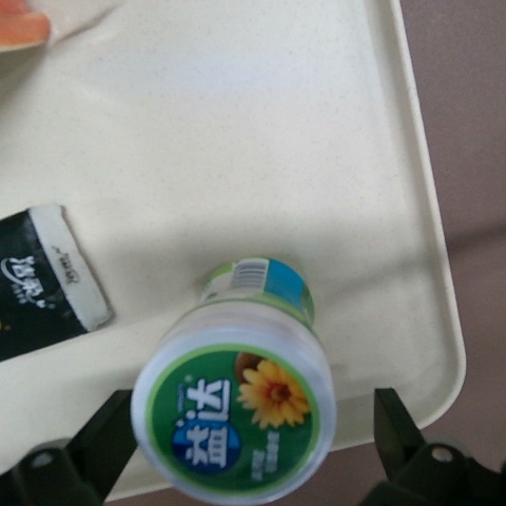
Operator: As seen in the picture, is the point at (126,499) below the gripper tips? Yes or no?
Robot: Yes.
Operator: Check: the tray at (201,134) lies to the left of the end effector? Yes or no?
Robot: Yes.
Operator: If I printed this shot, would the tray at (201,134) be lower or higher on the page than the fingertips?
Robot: In the shot, the tray at (201,134) appears higher than the fingertips.
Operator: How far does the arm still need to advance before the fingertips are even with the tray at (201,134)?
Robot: It's 27 millimetres.
